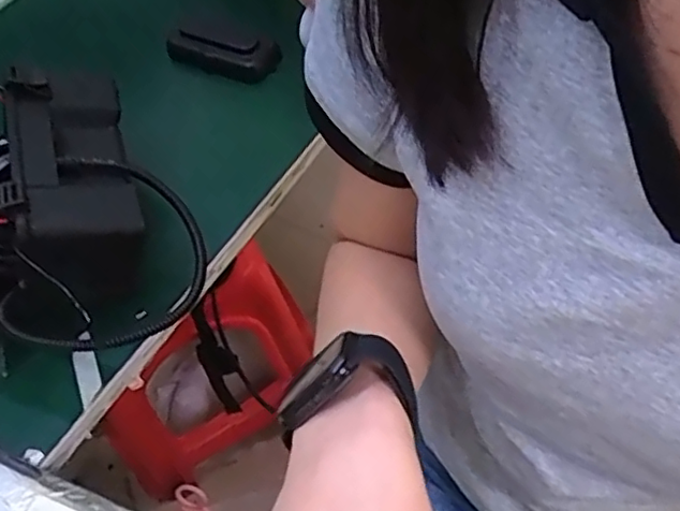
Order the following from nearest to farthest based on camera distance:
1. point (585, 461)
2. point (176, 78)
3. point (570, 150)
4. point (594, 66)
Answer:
point (594, 66) → point (570, 150) → point (585, 461) → point (176, 78)

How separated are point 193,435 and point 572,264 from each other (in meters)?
0.85

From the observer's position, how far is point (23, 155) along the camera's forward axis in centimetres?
44.4

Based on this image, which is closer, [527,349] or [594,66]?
[594,66]

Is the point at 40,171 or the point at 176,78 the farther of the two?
the point at 176,78

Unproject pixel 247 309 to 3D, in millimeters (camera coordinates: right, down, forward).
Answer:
(-125, 73, 915)

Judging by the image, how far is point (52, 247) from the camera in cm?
42.1

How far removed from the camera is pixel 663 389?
0.27 metres

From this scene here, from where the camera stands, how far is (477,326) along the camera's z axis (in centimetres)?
30.2

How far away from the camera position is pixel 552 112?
23.6cm

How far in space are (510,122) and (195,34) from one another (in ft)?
1.52

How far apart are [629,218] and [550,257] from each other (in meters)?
0.04

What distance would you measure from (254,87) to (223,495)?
0.71 m

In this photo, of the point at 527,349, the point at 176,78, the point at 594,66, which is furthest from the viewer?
the point at 176,78

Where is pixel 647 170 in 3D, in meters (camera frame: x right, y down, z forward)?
(0.098, -0.027, 0.216)

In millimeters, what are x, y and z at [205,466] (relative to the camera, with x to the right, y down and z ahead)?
(-214, 335, 1082)

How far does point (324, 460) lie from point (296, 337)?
73.6 centimetres

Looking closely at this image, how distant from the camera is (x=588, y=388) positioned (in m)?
0.29

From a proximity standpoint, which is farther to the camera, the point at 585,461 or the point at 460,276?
the point at 585,461

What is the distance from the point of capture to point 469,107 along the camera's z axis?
265mm

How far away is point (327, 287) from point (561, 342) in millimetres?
173

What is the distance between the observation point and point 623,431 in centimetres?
29.4

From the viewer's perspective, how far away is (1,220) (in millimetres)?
415
